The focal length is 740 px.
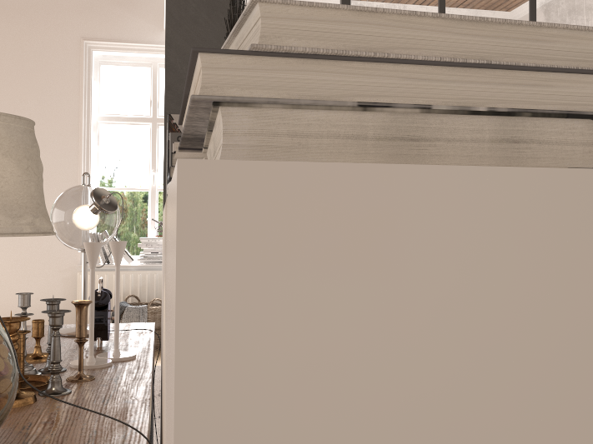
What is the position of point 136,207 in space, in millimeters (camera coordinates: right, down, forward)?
(-1430, -129, 6683)

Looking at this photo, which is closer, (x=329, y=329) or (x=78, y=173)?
(x=329, y=329)

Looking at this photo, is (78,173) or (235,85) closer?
(235,85)

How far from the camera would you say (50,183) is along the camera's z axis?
635 cm

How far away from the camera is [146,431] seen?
108 cm

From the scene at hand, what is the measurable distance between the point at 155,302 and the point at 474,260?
6.10 metres

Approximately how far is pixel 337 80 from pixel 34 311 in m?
6.45

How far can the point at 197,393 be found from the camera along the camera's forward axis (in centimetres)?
30

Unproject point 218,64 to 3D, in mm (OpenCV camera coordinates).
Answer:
(-34, -69, 325)

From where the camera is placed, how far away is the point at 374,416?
32 cm

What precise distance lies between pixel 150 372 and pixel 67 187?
5.20m

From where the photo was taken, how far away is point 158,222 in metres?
6.55

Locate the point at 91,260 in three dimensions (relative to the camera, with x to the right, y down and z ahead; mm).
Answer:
(-427, 79, 1563)

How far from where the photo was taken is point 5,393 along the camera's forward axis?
37.1 inches

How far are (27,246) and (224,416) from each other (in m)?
6.42

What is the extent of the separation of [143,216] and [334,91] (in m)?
6.51

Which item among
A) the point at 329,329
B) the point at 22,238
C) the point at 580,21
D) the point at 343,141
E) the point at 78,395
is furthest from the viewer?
the point at 22,238

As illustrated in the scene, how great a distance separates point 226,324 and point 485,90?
0.54ft

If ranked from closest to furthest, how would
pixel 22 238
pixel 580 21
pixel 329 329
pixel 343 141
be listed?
pixel 329 329 → pixel 343 141 → pixel 580 21 → pixel 22 238

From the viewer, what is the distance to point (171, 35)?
7.62 feet

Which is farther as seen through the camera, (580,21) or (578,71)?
(580,21)

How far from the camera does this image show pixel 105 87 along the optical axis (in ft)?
21.8

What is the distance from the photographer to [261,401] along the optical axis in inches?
12.2
